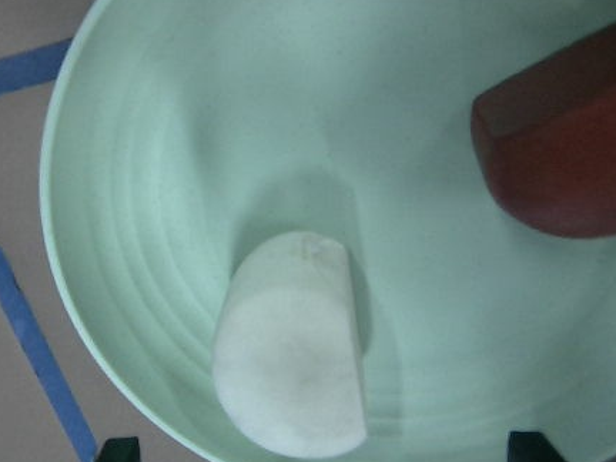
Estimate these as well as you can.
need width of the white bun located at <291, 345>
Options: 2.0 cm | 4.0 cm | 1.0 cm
4.0 cm
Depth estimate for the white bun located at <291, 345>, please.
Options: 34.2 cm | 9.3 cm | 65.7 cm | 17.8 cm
17.8 cm
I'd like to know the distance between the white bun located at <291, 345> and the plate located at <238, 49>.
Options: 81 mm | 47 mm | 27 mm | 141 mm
81 mm
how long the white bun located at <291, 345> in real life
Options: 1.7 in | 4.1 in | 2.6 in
2.6 in
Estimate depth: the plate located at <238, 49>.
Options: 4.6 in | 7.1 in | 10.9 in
7.1 in
